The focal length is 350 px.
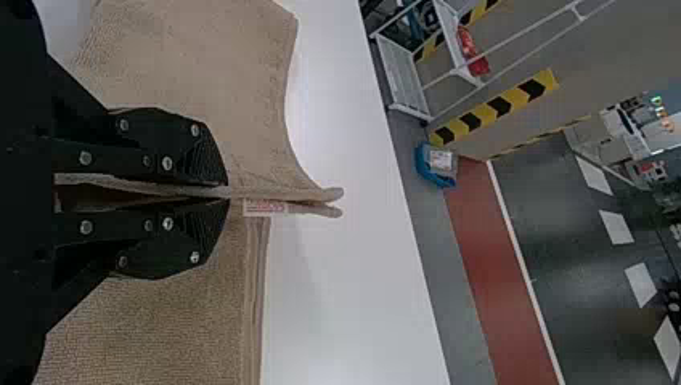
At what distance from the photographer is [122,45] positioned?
0.288m

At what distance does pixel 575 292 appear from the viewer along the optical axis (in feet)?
11.027

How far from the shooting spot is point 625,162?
9.120 m

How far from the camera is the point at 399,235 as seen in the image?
0.454 metres

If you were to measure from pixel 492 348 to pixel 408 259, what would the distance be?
1.928 meters

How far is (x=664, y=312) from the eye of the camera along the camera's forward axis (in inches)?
239.40

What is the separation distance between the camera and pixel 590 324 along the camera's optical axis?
3.310 metres

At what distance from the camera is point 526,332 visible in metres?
2.366

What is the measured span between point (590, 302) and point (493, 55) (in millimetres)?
2973

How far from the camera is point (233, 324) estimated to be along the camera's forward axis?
26.9cm

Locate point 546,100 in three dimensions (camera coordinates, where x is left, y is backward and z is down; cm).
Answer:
(-117.5, -202.3, -53.2)

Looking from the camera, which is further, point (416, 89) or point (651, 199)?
point (651, 199)

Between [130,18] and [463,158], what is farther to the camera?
[463,158]

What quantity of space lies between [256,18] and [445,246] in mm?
1864

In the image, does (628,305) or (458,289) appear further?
(628,305)

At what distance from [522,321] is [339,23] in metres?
2.503

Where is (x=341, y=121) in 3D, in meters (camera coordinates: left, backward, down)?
(0.006, -0.461, -0.092)
